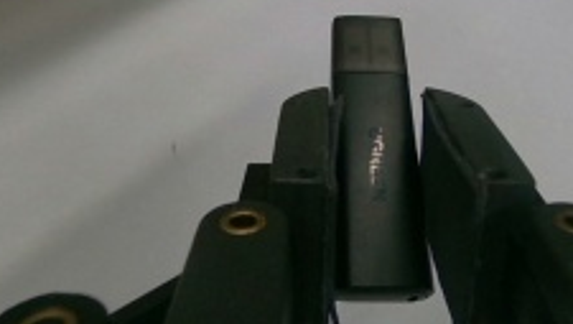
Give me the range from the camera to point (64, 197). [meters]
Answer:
About 0.19 meters.
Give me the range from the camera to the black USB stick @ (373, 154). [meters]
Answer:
About 0.09 meters.
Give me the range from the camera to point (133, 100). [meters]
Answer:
About 0.21 meters.
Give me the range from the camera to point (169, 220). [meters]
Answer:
About 0.18 meters.
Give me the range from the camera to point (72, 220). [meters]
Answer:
About 0.18 meters.
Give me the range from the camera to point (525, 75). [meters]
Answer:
About 0.23 meters.
